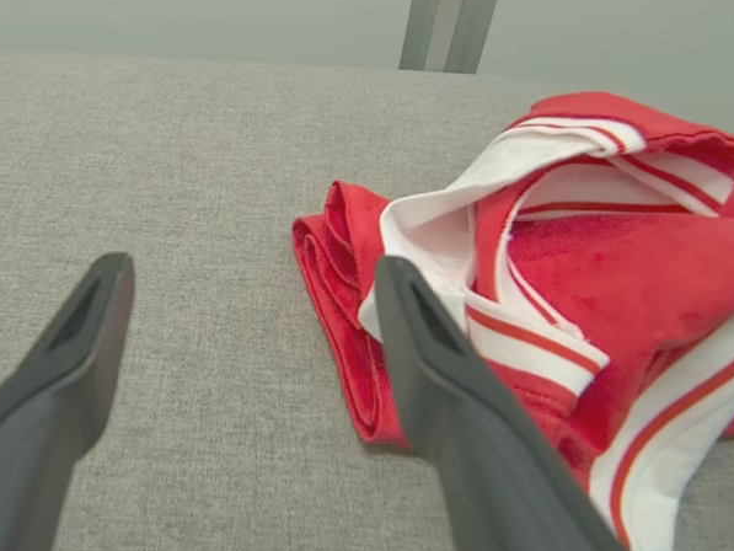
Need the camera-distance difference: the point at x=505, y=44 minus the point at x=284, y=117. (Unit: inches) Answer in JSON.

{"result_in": 16.2}

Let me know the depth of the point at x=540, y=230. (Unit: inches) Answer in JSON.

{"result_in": 8.9}

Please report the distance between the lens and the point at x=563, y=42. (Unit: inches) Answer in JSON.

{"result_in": 30.1}

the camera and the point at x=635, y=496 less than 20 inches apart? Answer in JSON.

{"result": true}

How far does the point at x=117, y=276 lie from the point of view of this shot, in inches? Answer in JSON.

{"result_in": 3.5}

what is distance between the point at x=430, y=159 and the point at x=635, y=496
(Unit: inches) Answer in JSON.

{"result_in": 7.4}

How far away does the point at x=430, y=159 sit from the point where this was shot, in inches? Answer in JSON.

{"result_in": 12.9}

